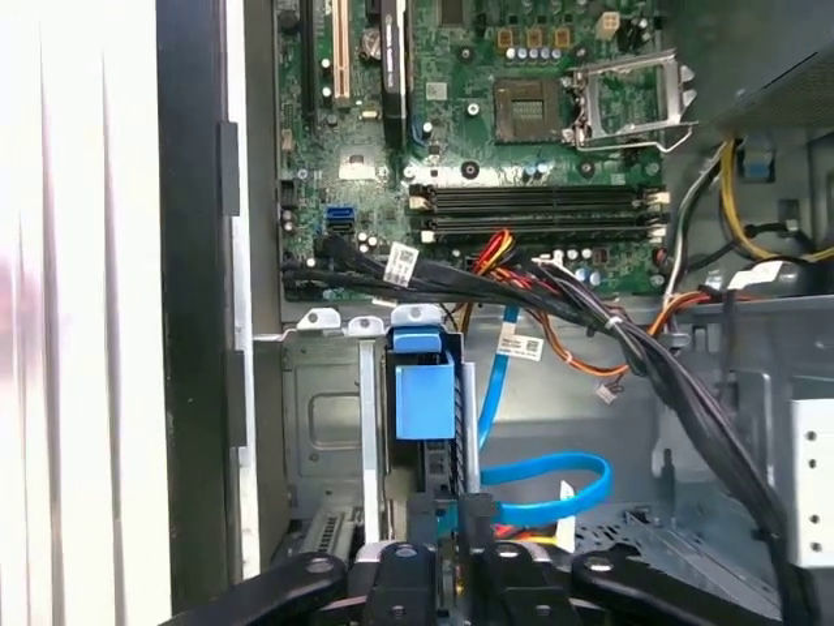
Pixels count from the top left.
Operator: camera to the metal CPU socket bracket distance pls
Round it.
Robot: 33 cm
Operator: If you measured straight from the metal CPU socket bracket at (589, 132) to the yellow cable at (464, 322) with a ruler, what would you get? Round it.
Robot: 15 cm
